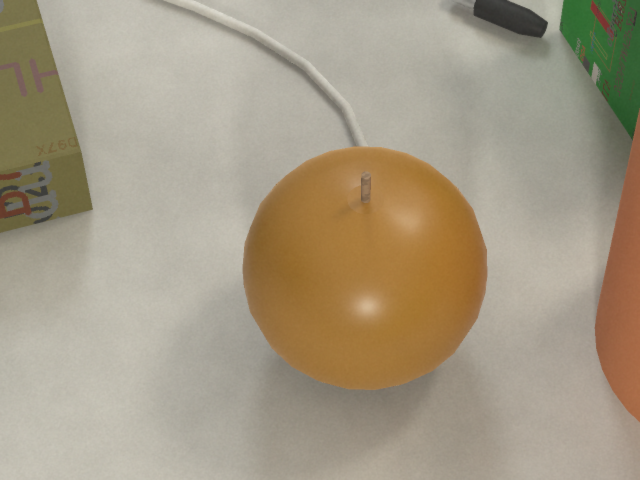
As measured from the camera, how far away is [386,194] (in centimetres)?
44.5

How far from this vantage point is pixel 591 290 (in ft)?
1.644

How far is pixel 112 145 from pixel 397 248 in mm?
134

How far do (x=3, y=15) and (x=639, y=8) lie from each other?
0.641 feet

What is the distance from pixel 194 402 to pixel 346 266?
2.85 inches

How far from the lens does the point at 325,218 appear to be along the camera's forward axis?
0.442 m

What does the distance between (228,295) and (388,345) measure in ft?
0.247

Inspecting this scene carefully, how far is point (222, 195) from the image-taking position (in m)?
0.524

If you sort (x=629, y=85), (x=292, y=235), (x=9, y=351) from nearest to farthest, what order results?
(x=292, y=235) → (x=9, y=351) → (x=629, y=85)

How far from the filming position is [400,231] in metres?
0.439

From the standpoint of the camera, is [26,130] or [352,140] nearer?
[26,130]

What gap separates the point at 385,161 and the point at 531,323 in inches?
2.94

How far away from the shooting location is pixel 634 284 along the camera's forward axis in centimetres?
44.1

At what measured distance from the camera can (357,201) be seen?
17.45 inches

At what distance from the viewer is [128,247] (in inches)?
20.18

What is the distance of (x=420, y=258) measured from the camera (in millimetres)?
439

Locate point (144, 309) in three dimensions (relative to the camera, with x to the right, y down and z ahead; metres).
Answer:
(-0.052, 0.020, 0.499)

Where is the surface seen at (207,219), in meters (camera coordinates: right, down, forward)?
(-0.034, -0.006, 0.519)

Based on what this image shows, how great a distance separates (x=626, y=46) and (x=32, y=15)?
184mm

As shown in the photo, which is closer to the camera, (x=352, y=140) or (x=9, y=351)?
(x=9, y=351)

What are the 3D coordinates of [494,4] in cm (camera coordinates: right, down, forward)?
(5.7, -7.8, 55.9)

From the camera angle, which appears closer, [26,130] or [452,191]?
[452,191]

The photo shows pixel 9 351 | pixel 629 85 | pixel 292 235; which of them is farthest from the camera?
pixel 629 85
